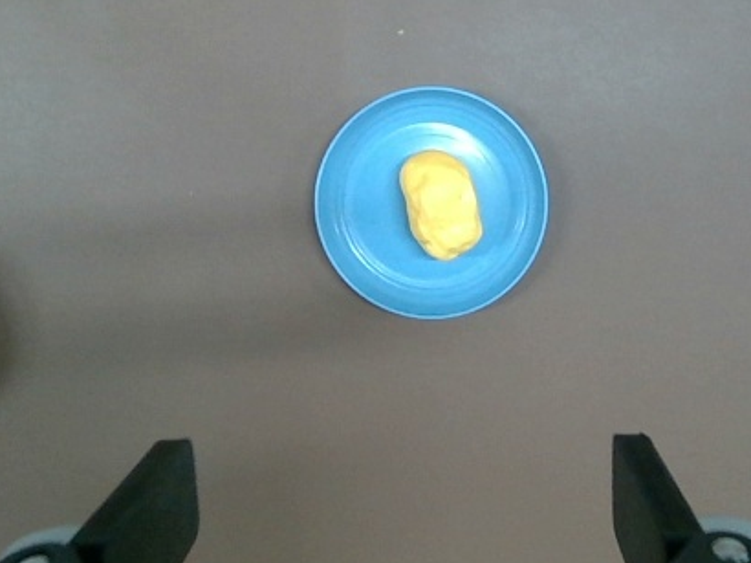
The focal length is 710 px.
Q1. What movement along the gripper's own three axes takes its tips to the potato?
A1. right 0.2 inches, up 0.0 inches and forward 16.2 inches

